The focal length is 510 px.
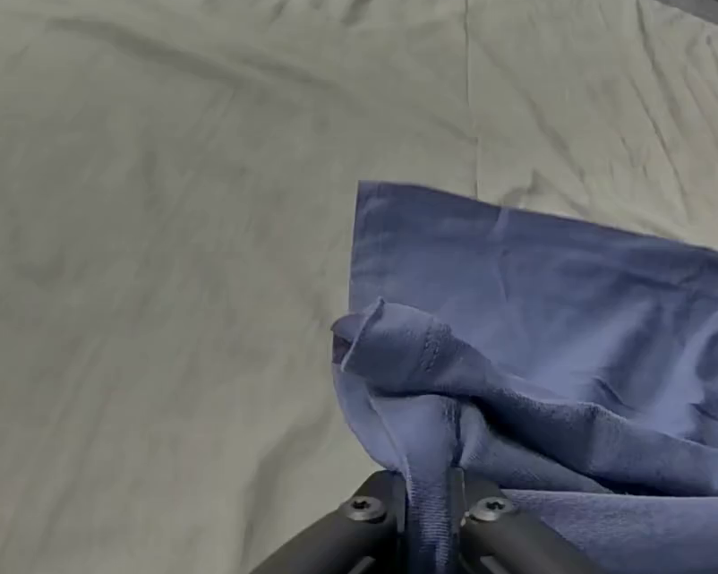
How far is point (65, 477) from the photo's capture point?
222mm

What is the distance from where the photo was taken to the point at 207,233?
31.6cm

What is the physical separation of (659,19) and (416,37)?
54.5cm

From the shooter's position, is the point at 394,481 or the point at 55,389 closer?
the point at 394,481

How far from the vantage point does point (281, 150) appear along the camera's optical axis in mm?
369

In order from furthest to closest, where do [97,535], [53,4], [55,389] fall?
[53,4] → [55,389] → [97,535]

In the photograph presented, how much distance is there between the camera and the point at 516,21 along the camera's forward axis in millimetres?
573

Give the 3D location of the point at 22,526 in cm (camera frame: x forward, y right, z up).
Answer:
(20.3, -17.0, -12.0)

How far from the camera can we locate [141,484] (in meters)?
0.226

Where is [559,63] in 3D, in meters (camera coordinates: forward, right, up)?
(0.517, 0.227, 0.258)

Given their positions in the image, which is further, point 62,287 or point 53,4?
point 53,4

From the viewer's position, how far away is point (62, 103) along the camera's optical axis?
0.380 metres

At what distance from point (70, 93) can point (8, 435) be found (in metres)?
0.301

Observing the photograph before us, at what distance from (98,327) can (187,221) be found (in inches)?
3.55

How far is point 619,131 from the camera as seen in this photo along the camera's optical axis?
0.450m

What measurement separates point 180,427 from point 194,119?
0.245 m

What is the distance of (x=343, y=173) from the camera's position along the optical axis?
0.361m

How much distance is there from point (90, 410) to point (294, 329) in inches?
4.77

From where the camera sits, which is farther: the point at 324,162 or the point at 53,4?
the point at 53,4

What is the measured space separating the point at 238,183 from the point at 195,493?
20.7 centimetres

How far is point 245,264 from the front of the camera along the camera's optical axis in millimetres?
306

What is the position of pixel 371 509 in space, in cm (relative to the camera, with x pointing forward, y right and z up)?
(9.1, 0.2, -4.2)

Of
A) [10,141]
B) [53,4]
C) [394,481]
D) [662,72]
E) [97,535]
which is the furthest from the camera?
[662,72]
